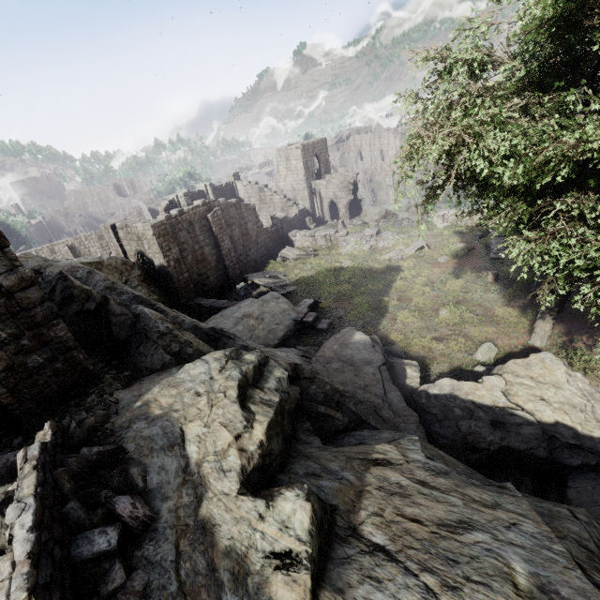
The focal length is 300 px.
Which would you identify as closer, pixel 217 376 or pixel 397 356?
pixel 217 376

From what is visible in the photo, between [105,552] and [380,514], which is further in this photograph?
[380,514]

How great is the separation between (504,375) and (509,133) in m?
6.49

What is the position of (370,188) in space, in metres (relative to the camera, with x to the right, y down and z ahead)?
(15.81, -24.81, 67.00)

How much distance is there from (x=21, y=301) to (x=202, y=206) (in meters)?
19.7

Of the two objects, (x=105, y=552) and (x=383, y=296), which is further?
(x=383, y=296)

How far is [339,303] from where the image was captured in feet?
63.8

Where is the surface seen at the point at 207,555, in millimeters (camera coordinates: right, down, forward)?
(-975, 2698, 3168)

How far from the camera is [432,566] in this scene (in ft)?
9.67

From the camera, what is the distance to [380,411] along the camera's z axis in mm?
9062

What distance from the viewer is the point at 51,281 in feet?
40.9

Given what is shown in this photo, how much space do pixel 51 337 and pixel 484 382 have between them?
34.8ft

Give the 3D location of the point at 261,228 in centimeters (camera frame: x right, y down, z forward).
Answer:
(-381, -702, 2936)

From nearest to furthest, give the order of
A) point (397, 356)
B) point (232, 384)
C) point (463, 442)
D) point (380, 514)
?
point (380, 514) < point (232, 384) < point (463, 442) < point (397, 356)

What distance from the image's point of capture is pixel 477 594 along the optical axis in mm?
2660

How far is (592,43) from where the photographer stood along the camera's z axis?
22.1 feet

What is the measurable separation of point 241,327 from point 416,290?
10.6 metres

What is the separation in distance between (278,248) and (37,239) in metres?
78.1

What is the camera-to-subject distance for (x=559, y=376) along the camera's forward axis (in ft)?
27.3

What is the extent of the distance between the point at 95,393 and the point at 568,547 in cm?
739

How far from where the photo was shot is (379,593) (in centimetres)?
275

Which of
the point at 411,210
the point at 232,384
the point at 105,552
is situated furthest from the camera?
the point at 411,210

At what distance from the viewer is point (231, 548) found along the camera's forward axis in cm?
316
